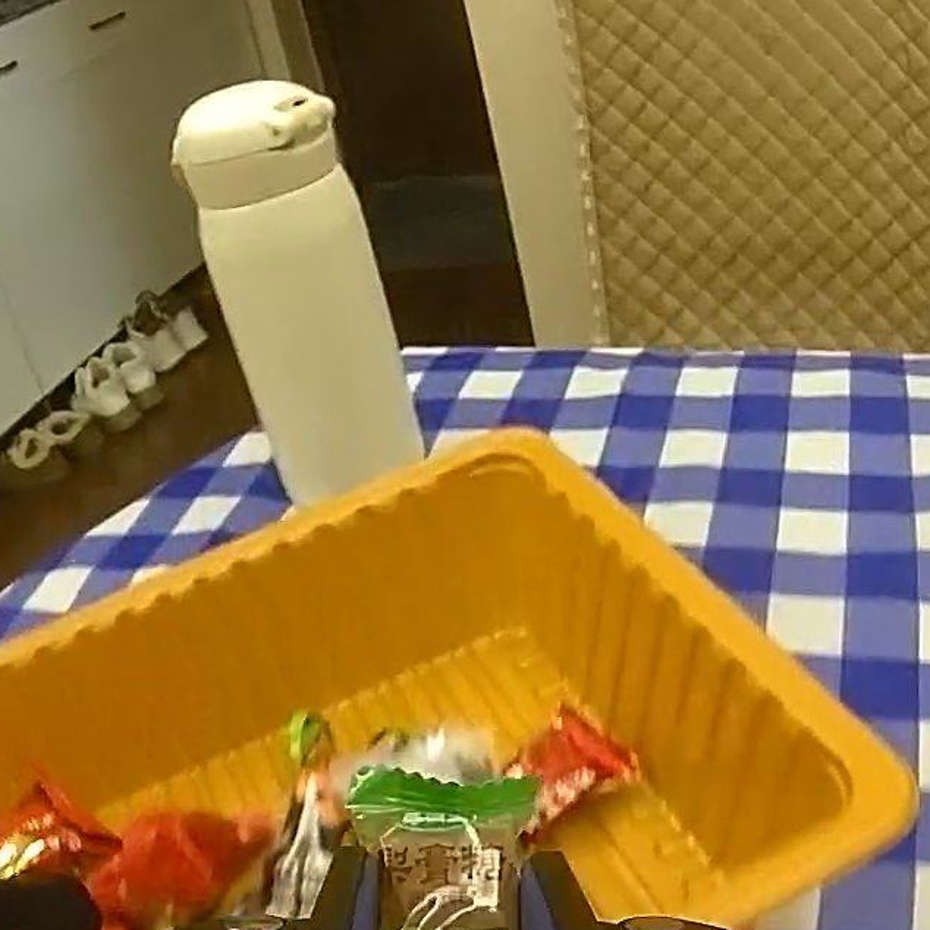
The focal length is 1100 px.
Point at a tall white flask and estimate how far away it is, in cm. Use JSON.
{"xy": [283, 225], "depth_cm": 40.8}
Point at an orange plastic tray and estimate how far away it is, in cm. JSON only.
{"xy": [478, 583], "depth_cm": 39.4}
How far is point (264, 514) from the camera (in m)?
0.50
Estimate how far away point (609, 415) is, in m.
0.50
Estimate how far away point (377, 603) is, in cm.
38.5
